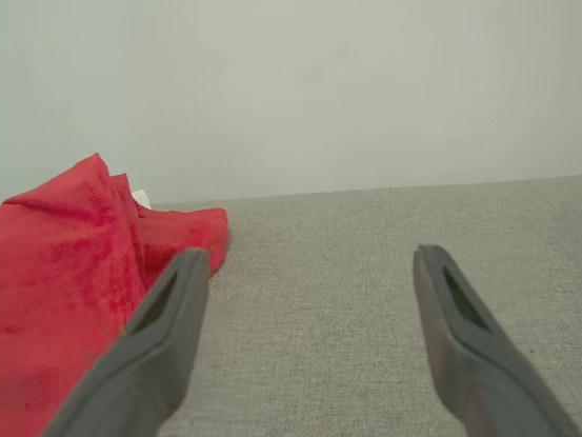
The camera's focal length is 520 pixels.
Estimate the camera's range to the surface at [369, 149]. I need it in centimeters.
60.0
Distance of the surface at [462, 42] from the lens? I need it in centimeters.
52.9
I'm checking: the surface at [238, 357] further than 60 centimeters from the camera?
No.
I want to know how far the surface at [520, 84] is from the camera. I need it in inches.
21.2
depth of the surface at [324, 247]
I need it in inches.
14.4
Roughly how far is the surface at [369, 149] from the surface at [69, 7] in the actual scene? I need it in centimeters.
37.0
